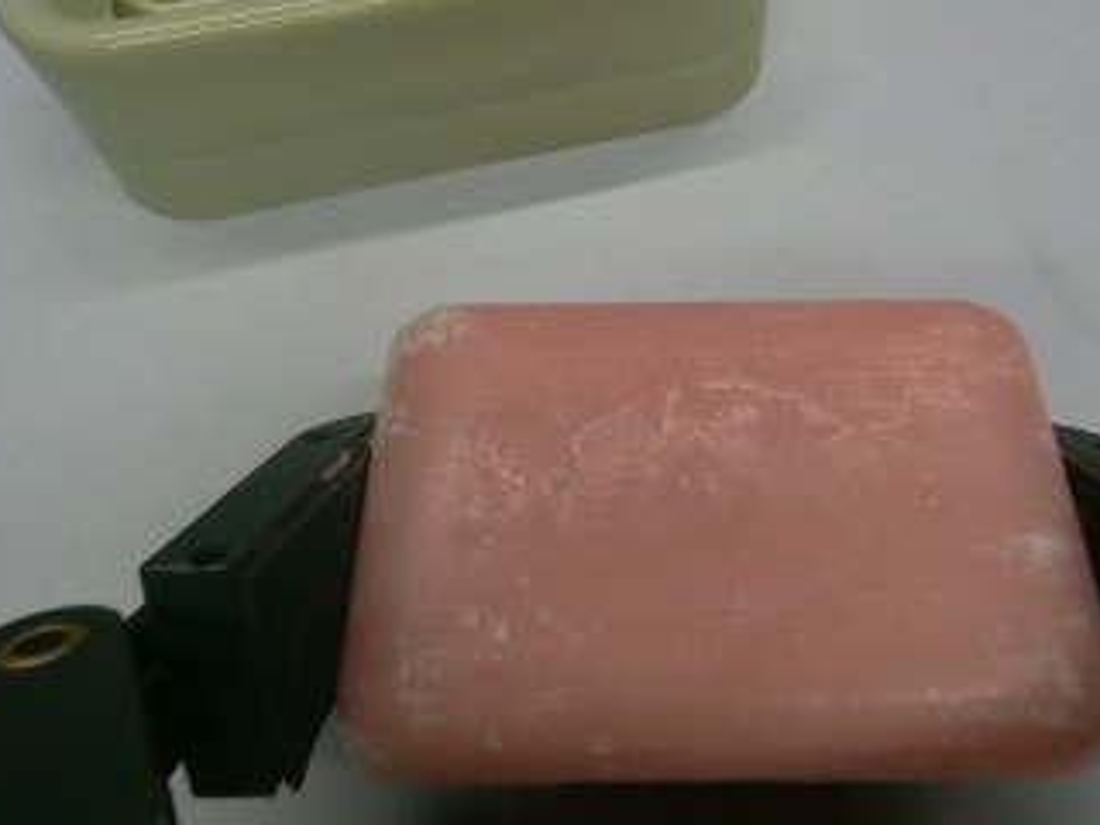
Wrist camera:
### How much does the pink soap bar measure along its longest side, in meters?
0.069 m

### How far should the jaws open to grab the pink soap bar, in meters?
0.046 m

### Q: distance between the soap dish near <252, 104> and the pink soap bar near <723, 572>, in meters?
0.102 m

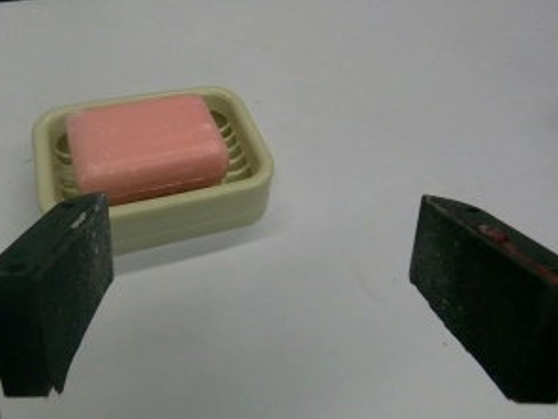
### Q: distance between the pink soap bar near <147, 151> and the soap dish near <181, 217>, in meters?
0.037 m

